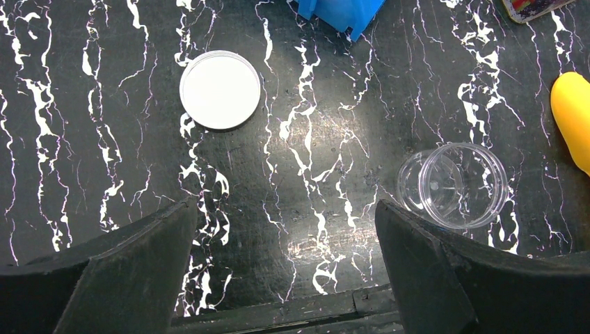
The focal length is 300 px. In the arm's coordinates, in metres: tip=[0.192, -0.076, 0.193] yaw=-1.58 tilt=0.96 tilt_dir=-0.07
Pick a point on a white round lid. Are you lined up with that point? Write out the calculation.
White round lid: pixel (220, 81)
Going straight down, the gripper lands at: (274, 198)
Gap right in the picture: about -0.059 m
Gap up in the picture: about 0.126 m
Picture right, in the arm's axes = (cos(yaw), sin(yaw)) = (cos(-1.58), sin(-1.58)) = (-0.009, -1.000)
Picture up, in the arm's axes = (-sin(yaw), cos(yaw)) = (1.000, -0.009)
Move = gap right * picture right + gap up * picture up = -0.059 * (-0.009, -1.000) + 0.126 * (1.000, -0.009) = (0.127, 0.058) m
New position = tip + move = (0.192, -0.076) + (0.127, 0.058) = (0.319, -0.018) m
Length of the move = sqrt(0.127^2 + 0.058^2) = 0.140 m
Lined up (within 0.02 m)? 0.140 >= 0.02, so no
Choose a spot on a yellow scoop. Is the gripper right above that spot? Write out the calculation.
Yellow scoop: pixel (570, 90)
Going straight down, the gripper lands at: (274, 198)
Gap right in the picture: about 0.344 m
Gap up in the picture: about 0.124 m
Picture right, in the arm's axes = (cos(yaw), sin(yaw)) = (cos(-1.58), sin(-1.58)) = (-0.009, -1.000)
Picture up, in the arm's axes = (-sin(yaw), cos(yaw)) = (1.000, -0.009)
Move = gap right * picture right + gap up * picture up = 0.344 * (-0.009, -1.000) + 0.124 * (1.000, -0.009) = (0.121, -0.345) m
New position = tip + move = (0.192, -0.076) + (0.121, -0.345) = (0.313, -0.421) m
Length of the move = sqrt(0.121^2 + (-0.345)^2) = 0.366 m
Lined up (within 0.02 m)? 0.366 >= 0.02, so no
